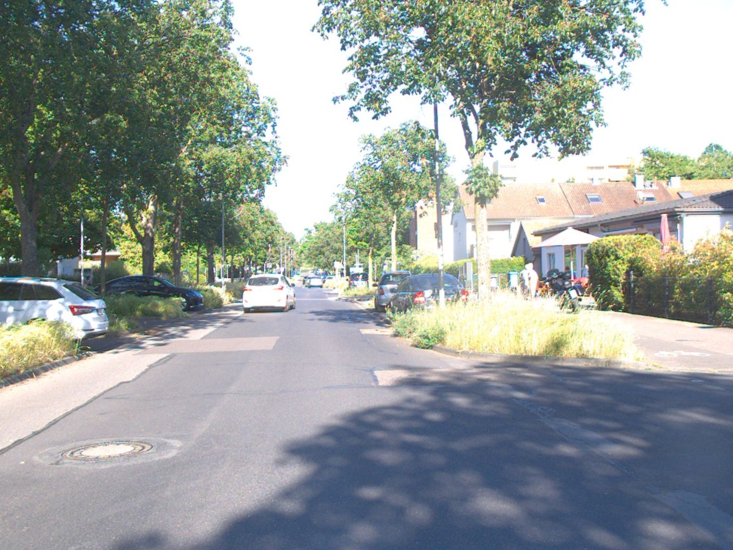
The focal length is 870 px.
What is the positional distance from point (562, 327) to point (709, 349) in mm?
2527

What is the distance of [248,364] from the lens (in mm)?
14505

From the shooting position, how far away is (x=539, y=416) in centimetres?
893

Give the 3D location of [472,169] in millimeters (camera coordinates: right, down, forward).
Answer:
(2303, -2193, 18977)

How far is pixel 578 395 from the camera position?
10.3m

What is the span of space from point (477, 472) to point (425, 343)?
11399mm

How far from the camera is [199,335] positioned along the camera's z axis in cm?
2192

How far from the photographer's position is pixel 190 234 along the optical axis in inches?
2198

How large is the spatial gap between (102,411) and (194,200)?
4038cm

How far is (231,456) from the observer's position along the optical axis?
7217mm

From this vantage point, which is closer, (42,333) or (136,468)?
(136,468)

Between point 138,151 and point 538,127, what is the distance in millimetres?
13245

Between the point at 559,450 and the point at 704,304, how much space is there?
1561 centimetres

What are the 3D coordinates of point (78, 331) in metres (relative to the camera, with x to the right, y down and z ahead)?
(-5.61, 1.04, 16.67)

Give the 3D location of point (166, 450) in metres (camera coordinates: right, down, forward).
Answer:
(-1.71, 1.43, 7.35)

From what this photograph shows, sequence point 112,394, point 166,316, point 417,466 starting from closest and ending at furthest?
point 417,466 < point 112,394 < point 166,316

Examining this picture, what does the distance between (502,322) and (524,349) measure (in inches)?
49.4

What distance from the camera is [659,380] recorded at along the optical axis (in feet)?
37.9

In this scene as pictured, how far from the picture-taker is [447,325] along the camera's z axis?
17614 mm

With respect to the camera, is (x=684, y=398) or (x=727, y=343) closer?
(x=684, y=398)

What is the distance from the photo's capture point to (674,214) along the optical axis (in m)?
34.8

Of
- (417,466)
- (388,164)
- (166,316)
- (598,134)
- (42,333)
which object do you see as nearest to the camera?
(417,466)

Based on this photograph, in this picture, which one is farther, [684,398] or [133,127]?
[133,127]
